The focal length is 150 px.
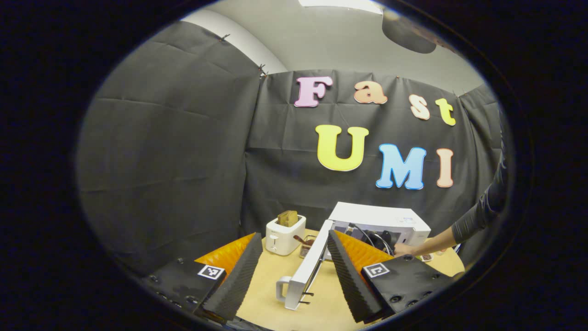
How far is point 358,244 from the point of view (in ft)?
0.347

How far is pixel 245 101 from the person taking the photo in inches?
39.05

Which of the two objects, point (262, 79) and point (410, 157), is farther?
point (262, 79)

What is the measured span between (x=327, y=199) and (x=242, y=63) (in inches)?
54.78

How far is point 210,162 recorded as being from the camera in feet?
2.544

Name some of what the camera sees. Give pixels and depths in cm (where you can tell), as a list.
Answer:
- toaster [285,234]: 57.7 cm
- microwave door [305,271]: 22.4 cm
- dark grey sleeve [477,214]

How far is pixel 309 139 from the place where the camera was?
0.978 meters

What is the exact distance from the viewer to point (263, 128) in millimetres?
1049

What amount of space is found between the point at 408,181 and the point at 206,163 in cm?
129.3

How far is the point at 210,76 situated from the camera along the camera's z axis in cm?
66.0

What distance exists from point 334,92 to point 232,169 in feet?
3.279

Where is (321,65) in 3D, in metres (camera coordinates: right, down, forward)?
(0.498, -2.179, 2.088)

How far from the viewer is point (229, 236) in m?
0.882

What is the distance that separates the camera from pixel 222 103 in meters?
0.807

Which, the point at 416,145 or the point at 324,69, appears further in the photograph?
the point at 324,69

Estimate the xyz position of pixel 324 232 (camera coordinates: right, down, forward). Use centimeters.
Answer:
(9.2, 23.4, 41.5)

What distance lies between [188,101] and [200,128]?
0.678 feet

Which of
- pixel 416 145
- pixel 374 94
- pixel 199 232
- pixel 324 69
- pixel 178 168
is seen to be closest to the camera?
pixel 178 168
